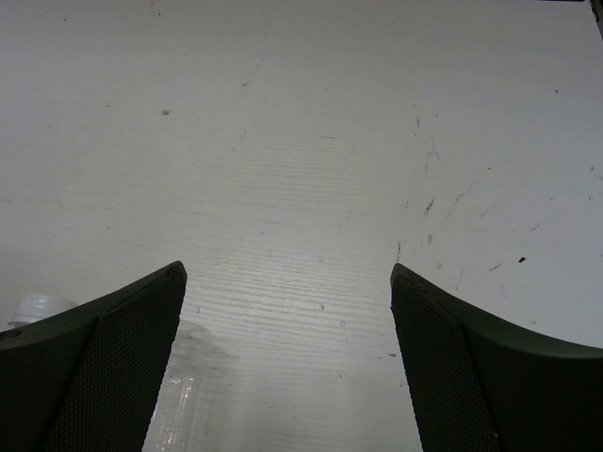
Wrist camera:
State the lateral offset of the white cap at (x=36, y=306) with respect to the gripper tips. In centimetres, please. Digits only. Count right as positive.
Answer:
-17.0
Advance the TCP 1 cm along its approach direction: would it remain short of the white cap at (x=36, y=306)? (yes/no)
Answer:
yes
